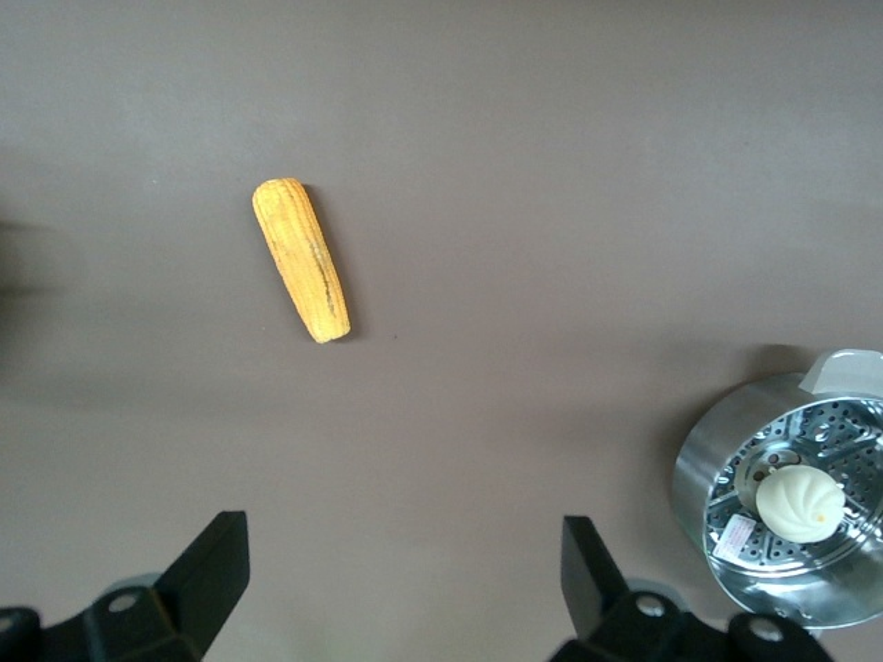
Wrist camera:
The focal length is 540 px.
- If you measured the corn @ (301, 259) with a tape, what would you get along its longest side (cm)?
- Roughly 15.4 cm.
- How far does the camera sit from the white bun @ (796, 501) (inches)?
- Roughly 20.2 in.
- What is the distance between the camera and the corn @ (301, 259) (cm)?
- Roughly 47.5 cm.
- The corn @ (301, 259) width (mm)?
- Roughly 49 mm.
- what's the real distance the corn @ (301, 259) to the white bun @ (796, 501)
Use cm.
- Roughly 52.3 cm.
